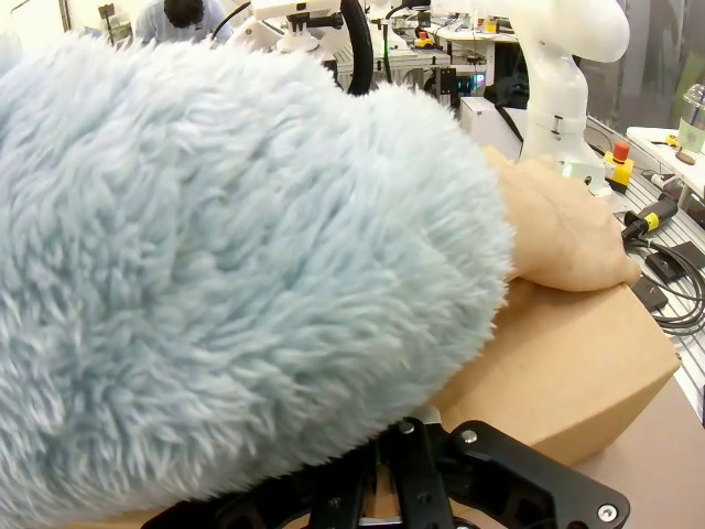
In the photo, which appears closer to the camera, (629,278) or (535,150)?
(629,278)

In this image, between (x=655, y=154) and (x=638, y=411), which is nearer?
(x=638, y=411)

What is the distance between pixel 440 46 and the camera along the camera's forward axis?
2.05m

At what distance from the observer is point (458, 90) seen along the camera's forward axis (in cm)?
223.6

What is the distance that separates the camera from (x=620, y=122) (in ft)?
9.19

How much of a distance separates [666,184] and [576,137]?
56.8 cm

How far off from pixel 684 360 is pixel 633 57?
3269 millimetres

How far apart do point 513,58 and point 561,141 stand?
1.68 metres

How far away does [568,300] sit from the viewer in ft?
0.64

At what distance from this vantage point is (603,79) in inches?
110.02

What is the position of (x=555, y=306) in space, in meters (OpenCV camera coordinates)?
(0.108, 0.020, 0.192)

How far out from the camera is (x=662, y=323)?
0.42m

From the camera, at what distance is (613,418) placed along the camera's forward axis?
163 millimetres

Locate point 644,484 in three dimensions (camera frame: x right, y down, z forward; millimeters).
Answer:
(203, 148, 192)

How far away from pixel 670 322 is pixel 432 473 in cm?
54.1

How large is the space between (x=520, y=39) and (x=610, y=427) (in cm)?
66.5

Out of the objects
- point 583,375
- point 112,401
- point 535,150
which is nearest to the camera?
point 112,401

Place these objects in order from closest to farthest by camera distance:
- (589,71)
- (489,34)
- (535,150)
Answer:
(535,150), (489,34), (589,71)

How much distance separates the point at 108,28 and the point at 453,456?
182.57 inches

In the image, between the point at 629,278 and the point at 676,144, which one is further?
the point at 676,144

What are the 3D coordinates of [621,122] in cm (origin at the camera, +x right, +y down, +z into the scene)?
(239.7, -129.8, 279.0)

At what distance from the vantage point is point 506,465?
82 mm

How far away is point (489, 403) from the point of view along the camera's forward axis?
15.8 cm
